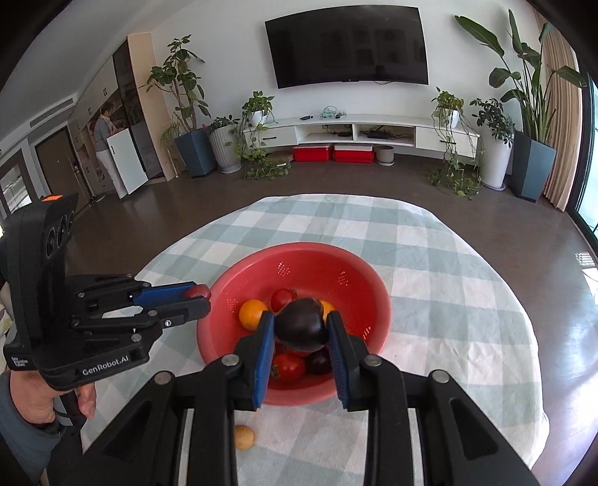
(1) Determine the distance from the spot at pixel (202, 80) to the dark purple fruit @ (300, 325).
(1) 196.6 centimeters
(2) 281.4 centimeters
Solution: 2
(2) Can you measure the spot at pixel (479, 162) to the spot at pixel (228, 346)?
(1) 207.3 centimeters
(2) 138.5 centimeters
Solution: 1
(3) Tell me the distance from the camera to the spot at pixel (185, 96).
(1) 186.9 centimeters
(2) 335.7 centimeters
Solution: 1
(4) Report the depth value at the red colander bowl @ (378, 284).
(1) 22.3 centimeters
(2) 11.6 centimeters
Solution: 1
(5) Please estimate how far the red colander bowl @ (378, 284) lies from the spot at pixel (186, 253).
(1) 21.9 centimeters
(2) 35.5 centimeters
Solution: 2
(6) What's the camera's distance to the spot at pixel (120, 186)?
(1) 97.6 centimeters
(2) 154.6 centimeters
(3) 245.0 centimeters
(4) 388.1 centimeters
Solution: 3
